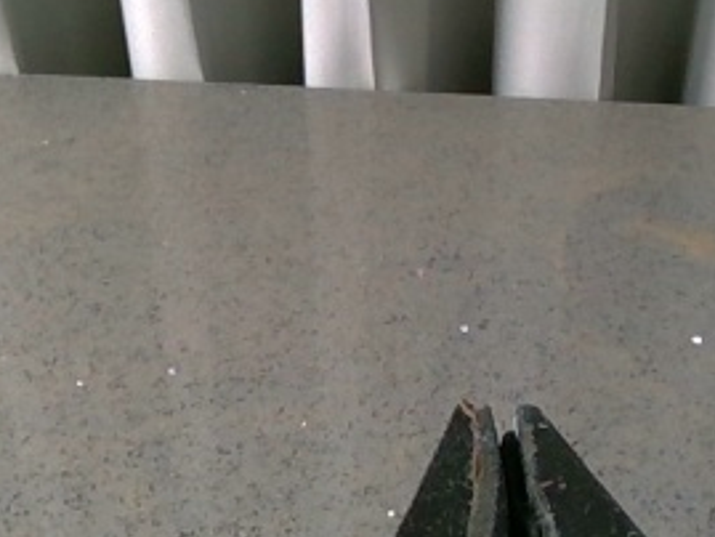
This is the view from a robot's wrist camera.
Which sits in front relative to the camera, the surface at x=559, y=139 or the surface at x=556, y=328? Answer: the surface at x=556, y=328
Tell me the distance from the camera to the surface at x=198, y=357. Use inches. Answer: 19.3 inches
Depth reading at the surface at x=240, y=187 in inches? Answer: 24.4 inches
